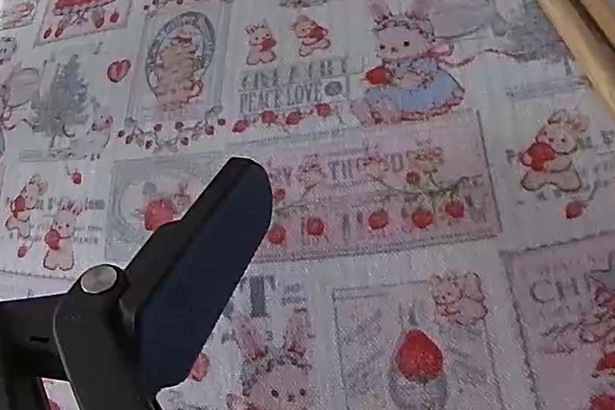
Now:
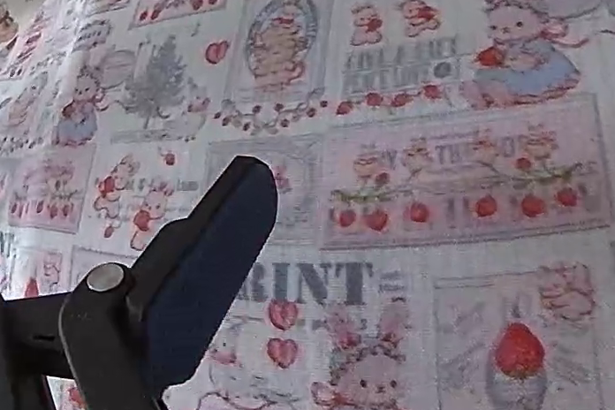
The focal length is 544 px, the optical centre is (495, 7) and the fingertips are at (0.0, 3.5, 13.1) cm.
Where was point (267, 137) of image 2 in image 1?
[168, 155]
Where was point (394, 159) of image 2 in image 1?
[289, 176]
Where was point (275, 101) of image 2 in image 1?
[175, 119]
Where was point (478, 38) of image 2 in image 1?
[367, 57]
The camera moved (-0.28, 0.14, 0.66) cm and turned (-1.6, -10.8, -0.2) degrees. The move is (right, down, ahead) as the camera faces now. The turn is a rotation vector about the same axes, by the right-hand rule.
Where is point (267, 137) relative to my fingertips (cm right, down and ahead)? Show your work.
In image 1: (168, 155)
Lens distortion: too large to triangulate
Estimated depth ≈ 14.7 cm
Right of the camera ≈ -6.7 cm
Down from the camera ≈ 3.8 cm
Offset = (right, down, depth) − fingertips = (-6.7, 3.8, 14.7) − (0.0, 3.5, 13.1) = (-6.7, 0.3, 1.6) cm
Between the fingers? no
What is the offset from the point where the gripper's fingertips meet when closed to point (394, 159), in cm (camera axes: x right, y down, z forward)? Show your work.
In image 1: (289, 176)
Lens distortion: too large to triangulate
Estimated depth ≈ 13.7 cm
Right of the camera ≈ -2.7 cm
Down from the camera ≈ 4.0 cm
Offset = (right, down, depth) − fingertips = (-2.7, 4.0, 13.7) − (0.0, 3.5, 13.1) = (-2.7, 0.5, 0.6) cm
Between the fingers? maybe
